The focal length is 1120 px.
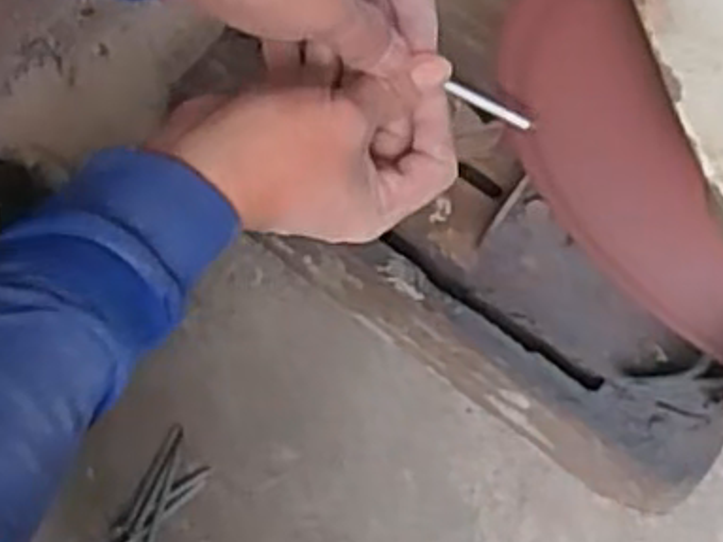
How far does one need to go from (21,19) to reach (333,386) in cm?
39.4

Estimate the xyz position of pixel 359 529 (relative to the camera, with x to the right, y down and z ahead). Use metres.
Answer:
(-0.002, 0.172, 0.773)

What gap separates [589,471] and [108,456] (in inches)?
12.95

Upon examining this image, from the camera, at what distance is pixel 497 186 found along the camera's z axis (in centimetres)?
79.5

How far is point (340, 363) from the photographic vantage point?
2.680 feet

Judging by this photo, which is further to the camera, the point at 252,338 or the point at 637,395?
the point at 252,338

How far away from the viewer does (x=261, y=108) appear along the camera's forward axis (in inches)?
17.84

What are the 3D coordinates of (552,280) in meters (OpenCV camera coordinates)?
(0.128, 0.005, 0.767)

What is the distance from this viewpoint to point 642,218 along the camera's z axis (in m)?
0.553

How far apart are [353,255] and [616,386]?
0.193 metres

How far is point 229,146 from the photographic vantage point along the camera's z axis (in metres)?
0.452

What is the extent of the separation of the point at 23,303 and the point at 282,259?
42.7 cm

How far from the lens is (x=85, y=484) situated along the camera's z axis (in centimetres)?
77.2

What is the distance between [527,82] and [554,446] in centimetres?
33.7

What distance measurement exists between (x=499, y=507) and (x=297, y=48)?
396 mm

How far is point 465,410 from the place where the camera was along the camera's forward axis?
809mm

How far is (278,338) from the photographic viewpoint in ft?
2.693

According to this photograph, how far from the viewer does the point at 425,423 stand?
2.628 feet

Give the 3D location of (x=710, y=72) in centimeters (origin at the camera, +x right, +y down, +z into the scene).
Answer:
(11.9, -6.8, 38.4)
